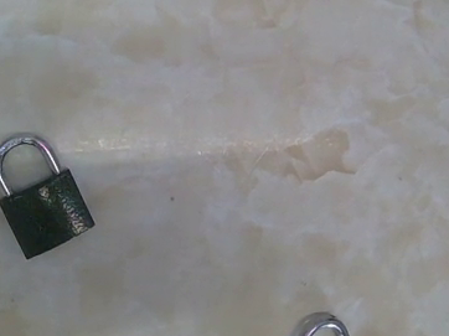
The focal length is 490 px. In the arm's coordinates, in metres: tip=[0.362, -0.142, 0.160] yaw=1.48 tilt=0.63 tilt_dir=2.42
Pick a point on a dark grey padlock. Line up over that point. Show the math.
Dark grey padlock: pixel (47, 215)
Going straight down, the gripper lands at: (103, 204)
Offset right in the image ≈ -0.025 m
Offset up in the image ≈ -0.002 m
Image right, in the arm's axes = (cos(yaw), sin(yaw)) = (cos(1.48), sin(1.48)) = (0.091, 0.996)
Image up, in the arm's axes = (-sin(yaw), cos(yaw)) = (-0.996, 0.091)
Move = offset right × image right + offset up × image up = -0.025 × (0.091, 0.996) + (-0.002) × (-0.996, 0.091) = (0.000, -0.025) m
Goal = tip + move = (0.362, -0.142) + (0.000, -0.025) = (0.362, -0.167) m
Length of the move = √(0.000² + (-0.025)²) = 0.025 m
Lined up before the move (within 0.02 m)? 0.025 ≥ 0.02, so no
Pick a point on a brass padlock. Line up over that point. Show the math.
Brass padlock: pixel (325, 320)
Going straight down, the gripper lands at: (103, 204)
Offset right in the image ≈ 0.123 m
Offset up in the image ≈ -0.069 m
Image right, in the arm's axes = (cos(yaw), sin(yaw)) = (cos(1.48), sin(1.48)) = (0.091, 0.996)
Image up, in the arm's axes = (-sin(yaw), cos(yaw)) = (-0.996, 0.091)
Move = offset right × image right + offset up × image up = 0.123 × (0.091, 0.996) + (-0.069) × (-0.996, 0.091) = (0.080, 0.116) m
Goal = tip + move = (0.362, -0.142) + (0.080, 0.116) = (0.442, -0.026) m
Length of the move = √(0.080² + 0.116²) = 0.141 m
Lined up before the move (within 0.02 m)? 0.141 ≥ 0.02, so no
